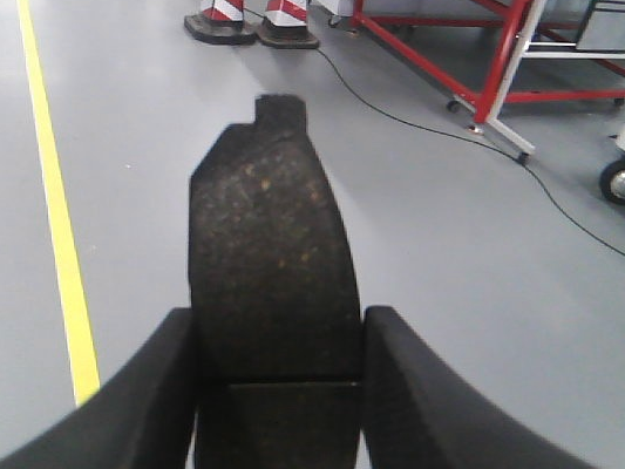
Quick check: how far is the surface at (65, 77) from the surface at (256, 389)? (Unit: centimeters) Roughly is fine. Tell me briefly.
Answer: The surface at (65, 77) and the surface at (256, 389) sit about 264 centimeters from each other.
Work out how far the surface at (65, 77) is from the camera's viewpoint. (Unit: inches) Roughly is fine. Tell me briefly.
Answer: The distance from the camera to the surface at (65, 77) is 96 inches.
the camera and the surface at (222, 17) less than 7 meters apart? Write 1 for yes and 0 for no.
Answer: 1
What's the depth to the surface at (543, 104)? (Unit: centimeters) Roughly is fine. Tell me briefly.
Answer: Measured from the camera, the surface at (543, 104) is 322 centimeters away.
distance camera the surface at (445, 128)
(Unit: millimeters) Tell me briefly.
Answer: The distance from the camera to the surface at (445, 128) is 2748 millimeters.
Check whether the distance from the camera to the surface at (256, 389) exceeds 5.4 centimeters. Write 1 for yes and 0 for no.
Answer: 1
